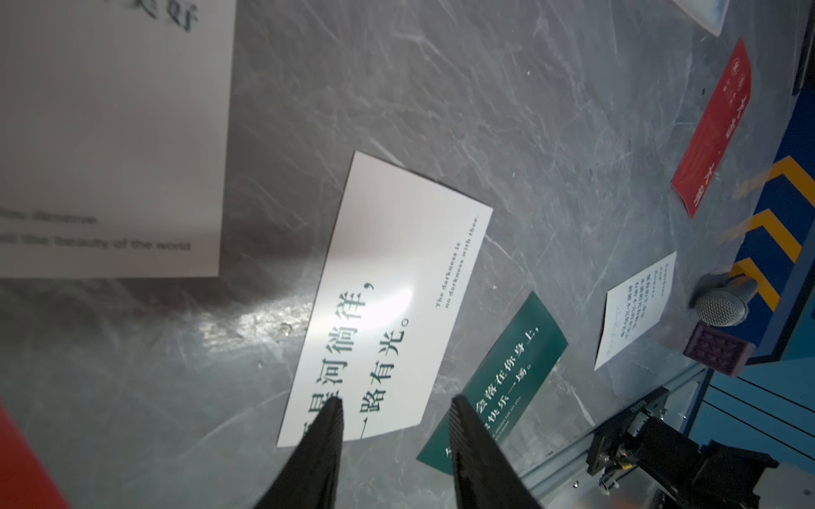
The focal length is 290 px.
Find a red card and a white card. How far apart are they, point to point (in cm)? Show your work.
Red card: at (723, 115), depth ≈ 29.4 cm
White card: at (408, 228), depth ≈ 14.8 cm
Offset across the image ≈ 35.1 cm
Depth offset = 29.4 - 14.8 = 14.6 cm
Total distance = sqrt(offset across the image^2 + depth offset^2) = sqrt(35.1^2 + 14.6^2) = 38.0 cm
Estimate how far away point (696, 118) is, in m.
0.273
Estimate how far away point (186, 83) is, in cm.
9.3
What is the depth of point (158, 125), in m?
0.093
